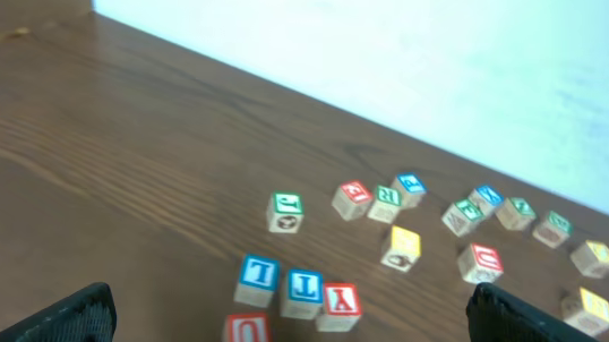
Q1. what's the real distance pixel (222,10) to pixel (400,108)
Answer in mm. Roughly is fine.
A1. approximately 321 millimetres

Q2. Determine whether pixel (142,225) is positioned at a distance of less than 600 millimetres from the camera. (Y/N)
A2. Y

Q3. Pixel (222,10) — depth, in mm? Roughly is fine.
A3. approximately 577 millimetres

Q4. What's the distance from my viewpoint to pixel (185,90), in mm? Roughly is fine.
A4. approximately 534 millimetres

Q5. Give me the depth of pixel (370,5). Answer in mm. Roughly is fine.
A5. approximately 518 millimetres

Q6. Depth estimate for pixel (135,62), please. Answer in mm. Roughly is fine.
A6. approximately 552 millimetres

Q7. If I'm looking through this camera, how far away is pixel (400,108), in mm? Roughly is fine.
A7. approximately 589 millimetres

